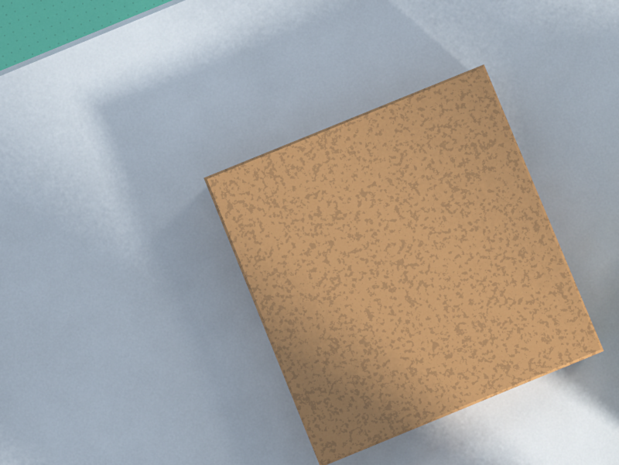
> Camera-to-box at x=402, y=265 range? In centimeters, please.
The camera is 45.3 centimeters from the box at x=402, y=265.
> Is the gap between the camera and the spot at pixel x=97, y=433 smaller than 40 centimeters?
no
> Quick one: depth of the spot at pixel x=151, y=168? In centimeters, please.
The spot at pixel x=151, y=168 sits about 47.7 centimeters away.
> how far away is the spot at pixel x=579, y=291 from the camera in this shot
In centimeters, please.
Estimated at 47.4 centimeters.
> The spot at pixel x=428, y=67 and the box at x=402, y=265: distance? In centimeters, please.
Just about 6.6 centimeters.
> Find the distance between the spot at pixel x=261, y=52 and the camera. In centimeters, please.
It's about 47.9 centimeters away.
